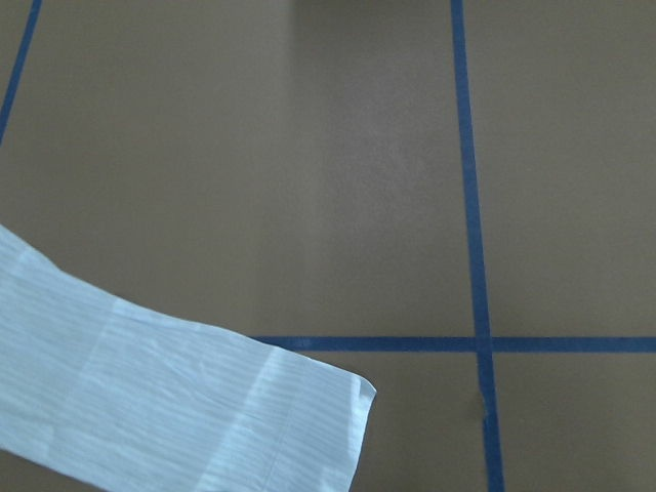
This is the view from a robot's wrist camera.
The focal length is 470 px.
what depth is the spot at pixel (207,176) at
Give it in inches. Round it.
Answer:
Around 15 in
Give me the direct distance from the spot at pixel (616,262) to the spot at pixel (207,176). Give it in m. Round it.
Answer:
Around 0.30 m
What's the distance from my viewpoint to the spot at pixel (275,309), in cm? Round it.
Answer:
Around 34 cm
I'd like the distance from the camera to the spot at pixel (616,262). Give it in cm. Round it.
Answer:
Around 32 cm
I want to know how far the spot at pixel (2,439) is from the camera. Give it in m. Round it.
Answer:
Around 0.33 m
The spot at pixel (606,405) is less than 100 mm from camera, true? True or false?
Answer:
False
